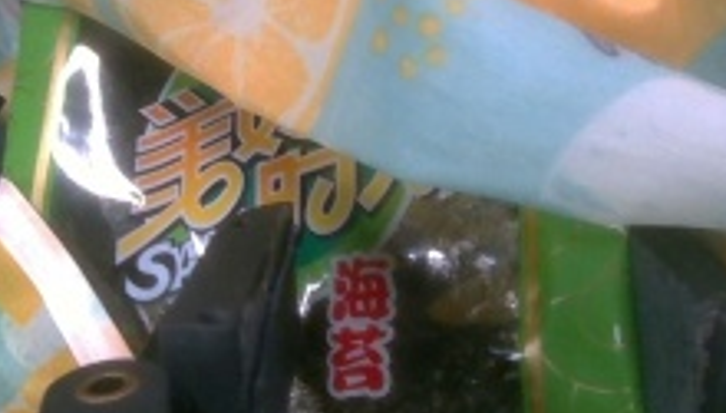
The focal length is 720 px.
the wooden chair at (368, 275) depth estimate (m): not in view
pixel of the green seaweed snack packet: (407, 361)
the spot at pixel (123, 213) depth (m): 0.127
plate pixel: no plate in this image
range the spot at pixel (480, 28) to the spot at pixel (100, 375) (m): 0.058
